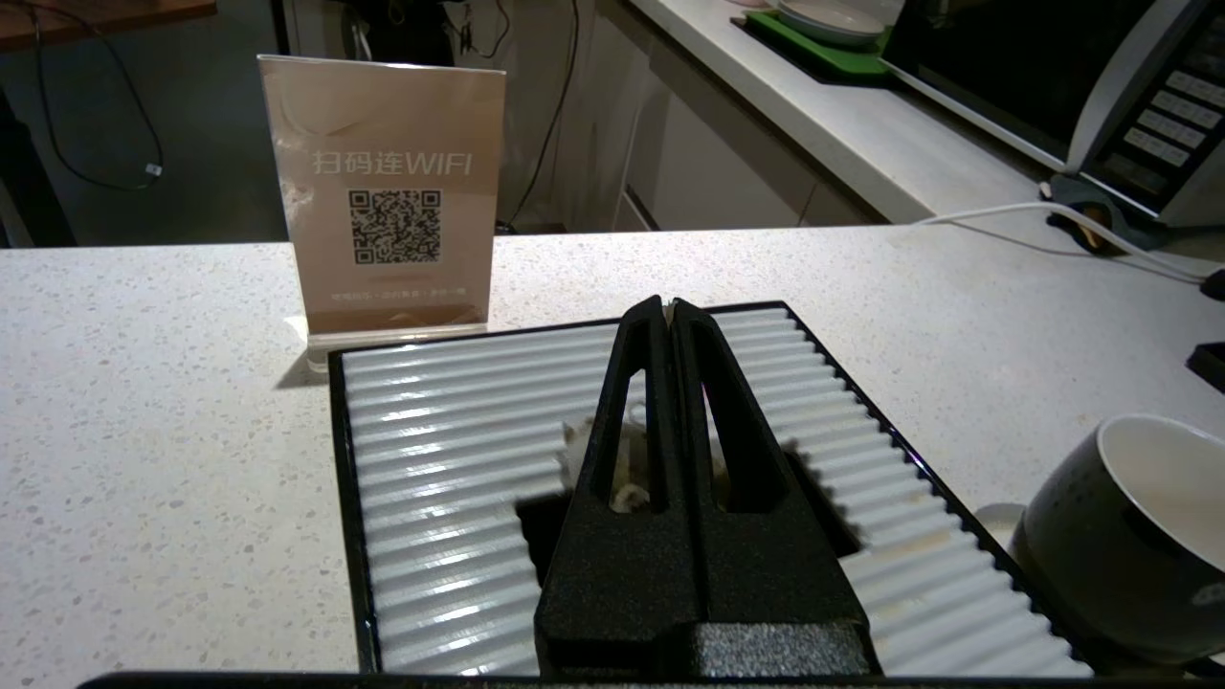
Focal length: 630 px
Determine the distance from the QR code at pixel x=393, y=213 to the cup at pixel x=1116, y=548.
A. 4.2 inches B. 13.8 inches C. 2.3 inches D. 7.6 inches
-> B.
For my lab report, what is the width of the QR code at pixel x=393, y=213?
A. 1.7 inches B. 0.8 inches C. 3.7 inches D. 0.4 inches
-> A.
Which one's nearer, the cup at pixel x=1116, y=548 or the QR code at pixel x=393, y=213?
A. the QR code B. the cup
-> B.
